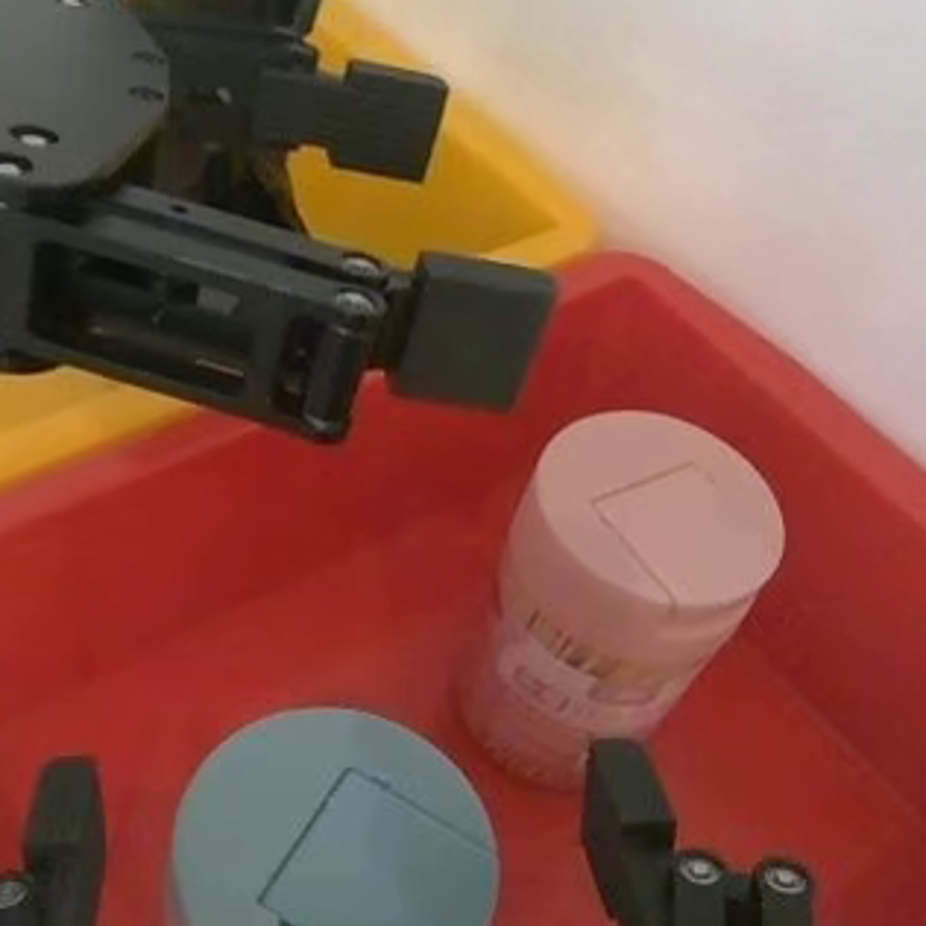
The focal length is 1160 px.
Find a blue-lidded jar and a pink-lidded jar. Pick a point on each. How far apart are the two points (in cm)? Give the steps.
Blue-lidded jar: pixel (329, 854), depth ~ 17.0 cm
Pink-lidded jar: pixel (631, 549), depth ~ 21.7 cm
Gap across the image ~ 7.3 cm
Depth gap = 21.7 - 17.0 = 4.7 cm
Straight-line distance = sqrt(gap across the image**2 + depth gap**2) = sqrt(7.3**2 + 4.7**2) = 8.7 cm
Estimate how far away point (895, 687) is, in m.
0.27
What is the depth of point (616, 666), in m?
0.23
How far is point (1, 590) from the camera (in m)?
0.23
